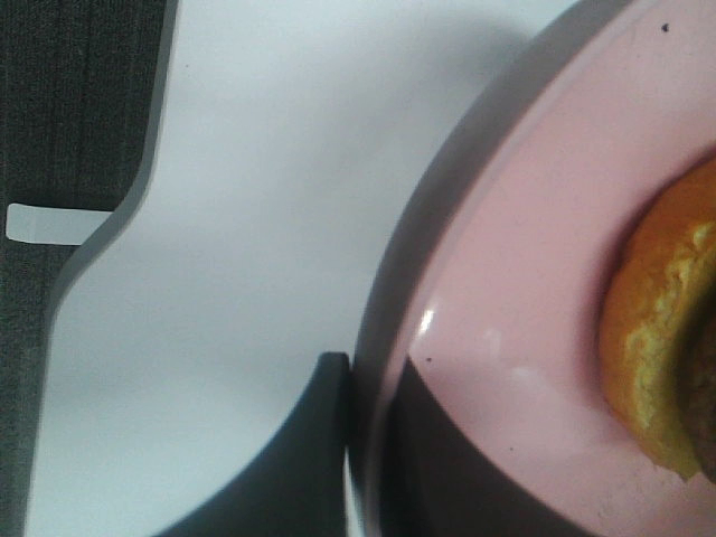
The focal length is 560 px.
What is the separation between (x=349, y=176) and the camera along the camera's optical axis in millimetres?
230

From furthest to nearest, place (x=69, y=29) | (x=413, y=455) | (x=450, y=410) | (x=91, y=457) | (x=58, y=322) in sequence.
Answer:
(x=69, y=29), (x=91, y=457), (x=58, y=322), (x=450, y=410), (x=413, y=455)

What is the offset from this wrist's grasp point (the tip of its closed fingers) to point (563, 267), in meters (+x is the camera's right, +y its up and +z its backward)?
(0.045, 0.027, -0.003)

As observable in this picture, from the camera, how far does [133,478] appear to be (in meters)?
0.241

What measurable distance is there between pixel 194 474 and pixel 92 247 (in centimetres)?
11.7

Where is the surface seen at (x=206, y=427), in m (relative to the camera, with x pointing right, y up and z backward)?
(-0.067, -0.081, -0.249)

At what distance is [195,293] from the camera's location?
21.8cm

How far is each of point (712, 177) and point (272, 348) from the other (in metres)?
0.181

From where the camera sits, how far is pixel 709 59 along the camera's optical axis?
0.362 feet

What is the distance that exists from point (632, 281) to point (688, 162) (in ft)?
0.096

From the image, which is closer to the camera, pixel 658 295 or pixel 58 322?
pixel 658 295

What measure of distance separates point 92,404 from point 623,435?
18.5cm

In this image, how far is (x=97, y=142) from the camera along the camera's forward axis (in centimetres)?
95.4

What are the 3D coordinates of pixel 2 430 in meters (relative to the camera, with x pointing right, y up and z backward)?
(-0.665, -0.344, -1.055)

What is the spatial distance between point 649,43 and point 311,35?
12.2cm

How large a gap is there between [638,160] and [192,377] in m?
0.187

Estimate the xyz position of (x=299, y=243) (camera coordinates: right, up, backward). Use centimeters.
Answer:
(-2.4, 0.1, -23.2)

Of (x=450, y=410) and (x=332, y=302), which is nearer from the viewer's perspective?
(x=450, y=410)

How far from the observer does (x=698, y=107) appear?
0.384 ft

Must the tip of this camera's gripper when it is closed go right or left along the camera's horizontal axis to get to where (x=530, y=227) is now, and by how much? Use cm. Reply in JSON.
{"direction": "right", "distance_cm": 3.5}

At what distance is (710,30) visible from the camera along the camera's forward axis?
10.6 cm

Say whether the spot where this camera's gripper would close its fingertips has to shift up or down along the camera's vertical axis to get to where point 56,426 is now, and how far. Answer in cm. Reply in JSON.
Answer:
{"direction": "down", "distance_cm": 3.7}

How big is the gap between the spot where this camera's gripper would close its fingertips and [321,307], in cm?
13.5

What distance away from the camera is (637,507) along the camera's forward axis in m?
0.144

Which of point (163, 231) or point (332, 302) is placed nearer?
point (163, 231)

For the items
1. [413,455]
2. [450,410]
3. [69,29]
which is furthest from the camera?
[69,29]

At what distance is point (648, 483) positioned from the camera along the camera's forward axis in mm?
144
